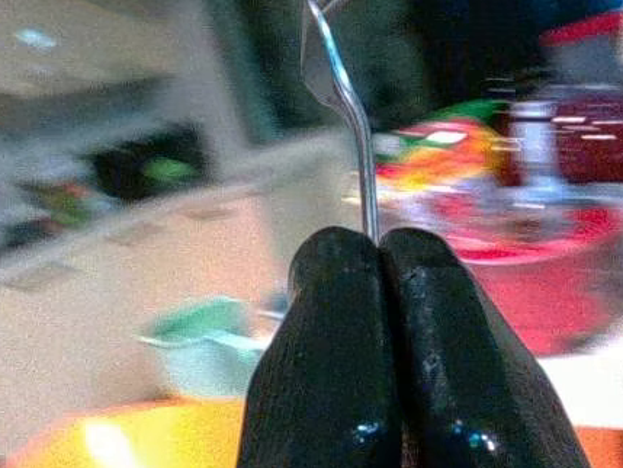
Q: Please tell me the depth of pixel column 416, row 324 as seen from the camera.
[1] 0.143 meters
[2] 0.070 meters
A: [2] 0.070 meters
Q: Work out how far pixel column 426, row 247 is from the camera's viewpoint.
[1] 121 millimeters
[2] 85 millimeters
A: [2] 85 millimeters
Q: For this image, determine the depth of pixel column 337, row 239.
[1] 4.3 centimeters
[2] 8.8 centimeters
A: [2] 8.8 centimeters
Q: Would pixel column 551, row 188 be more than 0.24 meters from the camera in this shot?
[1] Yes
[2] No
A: [1] Yes
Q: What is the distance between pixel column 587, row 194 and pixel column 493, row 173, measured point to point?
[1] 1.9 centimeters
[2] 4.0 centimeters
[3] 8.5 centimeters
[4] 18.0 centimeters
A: [3] 8.5 centimeters
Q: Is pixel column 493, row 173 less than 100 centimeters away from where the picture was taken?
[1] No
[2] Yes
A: [2] Yes
